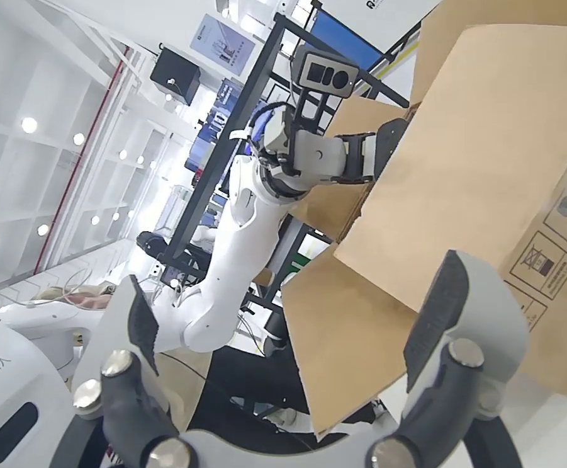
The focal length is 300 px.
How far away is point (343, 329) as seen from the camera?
29.6 cm

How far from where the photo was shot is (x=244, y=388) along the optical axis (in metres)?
1.007

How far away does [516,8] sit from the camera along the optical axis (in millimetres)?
245

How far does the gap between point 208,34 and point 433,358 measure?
13.918ft

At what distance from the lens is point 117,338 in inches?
3.52

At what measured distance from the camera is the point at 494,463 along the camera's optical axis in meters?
0.063

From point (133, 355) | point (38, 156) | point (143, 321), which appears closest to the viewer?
point (133, 355)

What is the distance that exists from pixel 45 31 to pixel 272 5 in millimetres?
3297

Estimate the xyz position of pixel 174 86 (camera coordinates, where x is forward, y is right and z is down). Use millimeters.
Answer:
(3663, -1314, -1731)

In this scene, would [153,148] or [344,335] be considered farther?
[153,148]

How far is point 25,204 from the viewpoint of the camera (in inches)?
186.47

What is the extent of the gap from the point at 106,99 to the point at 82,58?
0.798 m

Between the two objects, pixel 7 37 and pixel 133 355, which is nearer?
pixel 133 355

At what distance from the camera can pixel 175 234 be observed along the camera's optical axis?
894 mm

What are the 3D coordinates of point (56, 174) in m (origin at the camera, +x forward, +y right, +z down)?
(5.091, -3.757, -0.948)

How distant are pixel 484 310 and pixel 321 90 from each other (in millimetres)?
298

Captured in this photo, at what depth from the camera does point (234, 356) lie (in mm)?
1048

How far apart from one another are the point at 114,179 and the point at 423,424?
6.511 m

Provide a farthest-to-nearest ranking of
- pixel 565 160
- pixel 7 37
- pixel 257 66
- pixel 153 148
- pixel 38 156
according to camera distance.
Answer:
1. pixel 153 148
2. pixel 38 156
3. pixel 7 37
4. pixel 257 66
5. pixel 565 160

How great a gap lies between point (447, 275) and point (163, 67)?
4284 mm

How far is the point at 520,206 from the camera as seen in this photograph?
0.625ft

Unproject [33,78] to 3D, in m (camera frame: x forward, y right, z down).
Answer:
(3.981, -3.319, -2.040)
